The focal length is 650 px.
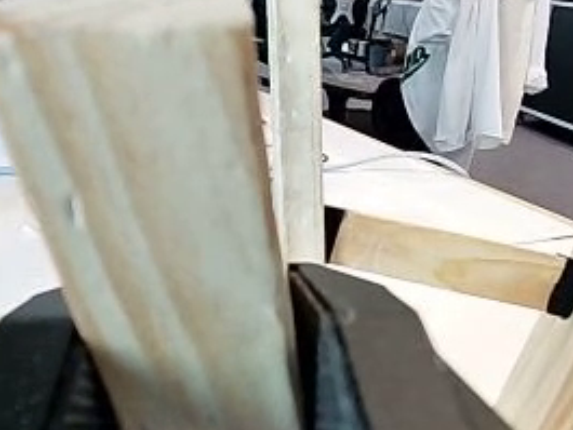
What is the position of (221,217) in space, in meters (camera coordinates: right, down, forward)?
(-0.007, 0.000, 0.069)

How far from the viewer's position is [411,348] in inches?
2.76

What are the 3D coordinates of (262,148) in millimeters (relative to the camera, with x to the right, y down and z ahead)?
(-3, -7, 69)

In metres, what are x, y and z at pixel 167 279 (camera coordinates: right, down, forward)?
(-0.013, 0.007, 0.070)

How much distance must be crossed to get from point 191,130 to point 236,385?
0.030m

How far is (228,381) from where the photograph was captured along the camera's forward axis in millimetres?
75

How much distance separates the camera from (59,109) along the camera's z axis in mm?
64

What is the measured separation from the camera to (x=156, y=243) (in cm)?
6.9

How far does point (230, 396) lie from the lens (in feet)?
0.250

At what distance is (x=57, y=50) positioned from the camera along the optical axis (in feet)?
0.206

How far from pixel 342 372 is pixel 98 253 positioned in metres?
0.029

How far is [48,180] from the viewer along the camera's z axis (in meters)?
0.066

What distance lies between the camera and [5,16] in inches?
2.50

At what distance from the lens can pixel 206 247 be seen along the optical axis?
0.228 feet

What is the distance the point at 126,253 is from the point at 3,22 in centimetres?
2.6
